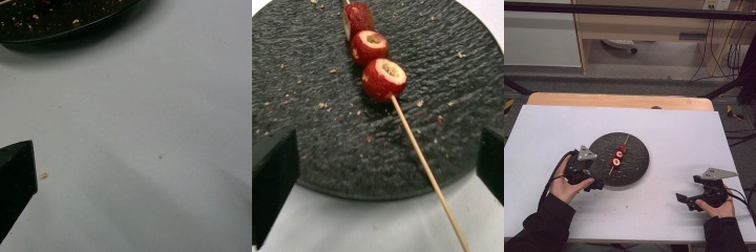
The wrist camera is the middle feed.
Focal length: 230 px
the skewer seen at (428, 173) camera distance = 13 cm
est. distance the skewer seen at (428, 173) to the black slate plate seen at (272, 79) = 13 cm
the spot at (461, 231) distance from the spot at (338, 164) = 9 cm
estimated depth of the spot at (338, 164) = 14 cm
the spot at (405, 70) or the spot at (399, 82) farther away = The spot at (405, 70)
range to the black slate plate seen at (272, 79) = 16 cm
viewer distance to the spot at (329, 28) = 19 cm
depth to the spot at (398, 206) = 15 cm
